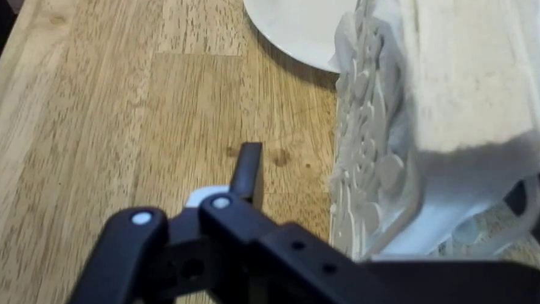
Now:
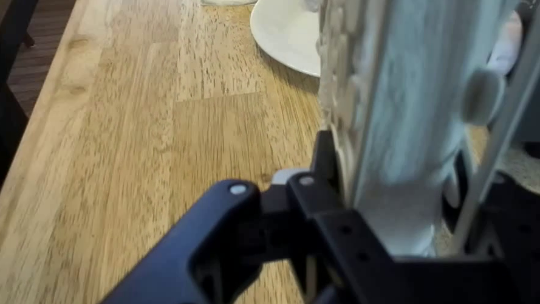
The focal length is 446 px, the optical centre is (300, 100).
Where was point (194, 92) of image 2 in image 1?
[175, 44]
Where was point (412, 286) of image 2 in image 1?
on the gripper
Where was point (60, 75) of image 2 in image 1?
out of view
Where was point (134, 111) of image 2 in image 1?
[113, 55]
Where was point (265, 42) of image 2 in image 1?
[251, 5]
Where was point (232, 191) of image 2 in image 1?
on the gripper
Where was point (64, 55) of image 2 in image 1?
out of view
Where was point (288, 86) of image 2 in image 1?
[268, 55]
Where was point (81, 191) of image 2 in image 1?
[52, 135]
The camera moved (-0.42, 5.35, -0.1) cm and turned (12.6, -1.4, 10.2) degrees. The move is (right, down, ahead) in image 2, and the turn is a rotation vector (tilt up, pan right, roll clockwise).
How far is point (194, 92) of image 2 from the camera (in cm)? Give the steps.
Same point in image 1: (175, 44)
Lens distortion: small
With the camera's turn undone = (175, 44) rotated by (-12.6, 1.4, -10.2) degrees = (187, 164)
Parallax in y = 164 - 92 = 72 px
Pixels from centre = 164 - 100 = 64 px
Depth = (focal length * move down - pixels from centre * move ahead) / parallax = (446 * 5.35 - 64 * (-0.1)) / 72 = (2386.1 - (-6.4)) / 72 = 2392.5 / 72 = 33.2 cm
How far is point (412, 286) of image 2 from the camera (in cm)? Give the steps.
Same point in image 1: it moves with the camera, so can't triangulate
Estimated depth: about 8.0 cm
